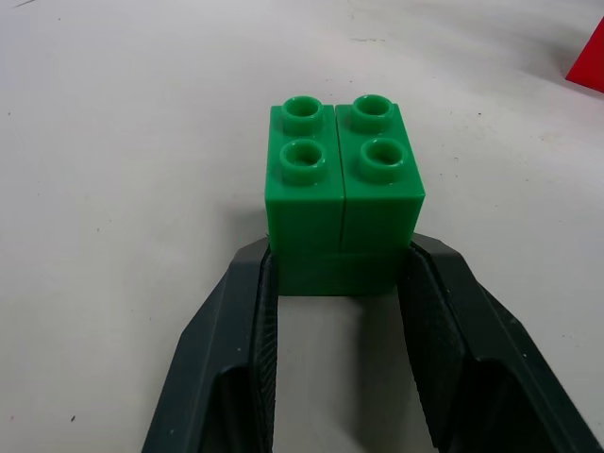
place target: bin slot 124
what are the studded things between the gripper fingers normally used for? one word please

building

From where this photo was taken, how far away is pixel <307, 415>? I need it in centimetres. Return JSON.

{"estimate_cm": 8.1}

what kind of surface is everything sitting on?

a plain, pale, slightly marked surface

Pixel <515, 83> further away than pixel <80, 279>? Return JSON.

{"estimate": true}

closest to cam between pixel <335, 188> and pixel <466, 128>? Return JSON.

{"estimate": "pixel <335, 188>"}

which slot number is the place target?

the place target is slot 124.

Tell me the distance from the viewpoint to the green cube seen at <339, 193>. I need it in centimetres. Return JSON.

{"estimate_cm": 7.7}

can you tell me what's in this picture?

a black two-fingered gripper is around some green toy bricks with studs on top, with part of something red at the upper right edge.

